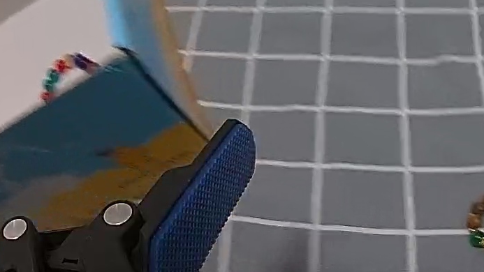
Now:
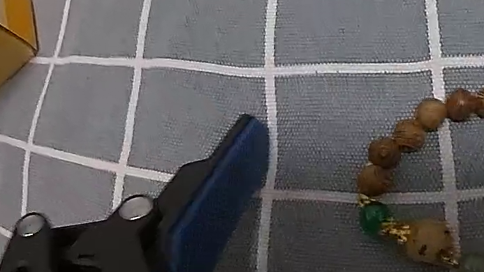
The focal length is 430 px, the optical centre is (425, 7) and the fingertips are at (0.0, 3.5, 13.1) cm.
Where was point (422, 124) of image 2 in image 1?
out of view
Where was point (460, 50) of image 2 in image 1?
out of view
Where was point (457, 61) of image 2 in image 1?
out of view
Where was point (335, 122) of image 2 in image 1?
[447, 196]
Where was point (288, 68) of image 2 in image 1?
[417, 167]
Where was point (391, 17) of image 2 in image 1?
[471, 141]
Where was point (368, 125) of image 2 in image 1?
[465, 197]
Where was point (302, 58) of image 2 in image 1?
[424, 162]
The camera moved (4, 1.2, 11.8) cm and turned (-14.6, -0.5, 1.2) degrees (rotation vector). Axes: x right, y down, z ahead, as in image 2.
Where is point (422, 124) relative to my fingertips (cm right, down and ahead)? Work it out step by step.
Same point in image 1: out of view, so can't triangulate
Depth by eye ≈ 10.7 cm
Right of the camera = (x − centre x) × depth ÷ focal length = (422 − 425) × 10.7 ÷ 430 = -0.1 cm
Down from the camera = (y − centre y) × depth ÷ focal length = (124 − 7) × 10.7 ÷ 430 = 2.9 cm
Offset = (right, down, depth) − fingertips = (-0.1, 2.9, 10.7) − (0.0, 3.5, 13.1) = (-0.1, -0.6, -2.4) cm
Between the fingers? maybe
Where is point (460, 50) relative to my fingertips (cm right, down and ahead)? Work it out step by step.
Same point in image 1: out of view, so can't triangulate
Depth by eye ≈ 12.1 cm
Right of the camera = (x − centre x) × depth ÷ focal length = (460 − 425) × 12.1 ÷ 430 = 1.0 cm
Down from the camera = (y − centre y) × depth ÷ focal length = (50 − 7) × 12.1 ÷ 430 = 1.2 cm
Offset = (right, down, depth) − fingertips = (1.0, 1.2, 12.1) − (0.0, 3.5, 13.1) = (1.0, -2.3, -1.0) cm
Between the fingers? no
